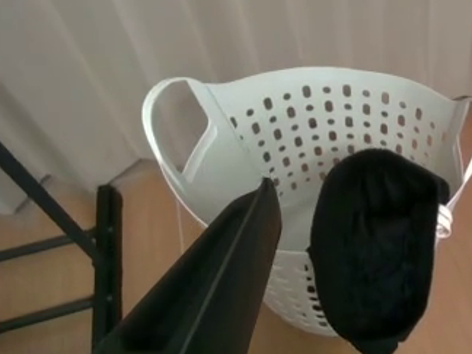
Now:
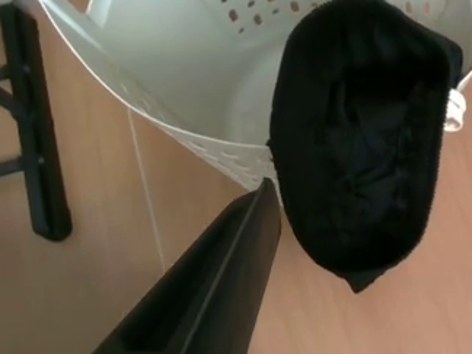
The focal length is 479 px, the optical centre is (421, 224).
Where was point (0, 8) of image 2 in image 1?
[100, 187]
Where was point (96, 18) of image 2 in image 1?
[188, 177]
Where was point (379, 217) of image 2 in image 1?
[391, 303]
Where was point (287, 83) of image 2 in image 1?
[324, 207]
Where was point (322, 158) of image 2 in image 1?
[348, 257]
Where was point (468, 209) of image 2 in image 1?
[469, 329]
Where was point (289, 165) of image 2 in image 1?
[323, 265]
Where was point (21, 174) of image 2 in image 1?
[90, 310]
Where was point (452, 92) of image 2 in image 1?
[441, 207]
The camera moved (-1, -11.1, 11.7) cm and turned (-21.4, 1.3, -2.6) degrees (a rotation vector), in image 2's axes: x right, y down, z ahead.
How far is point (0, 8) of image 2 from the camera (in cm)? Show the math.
Match in image 1: (100, 187)
Lens distortion: too large to triangulate
Depth ≈ 74.9 cm
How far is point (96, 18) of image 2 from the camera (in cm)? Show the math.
Match in image 1: (188, 177)
Lens distortion: too large to triangulate
Depth ≈ 46.1 cm
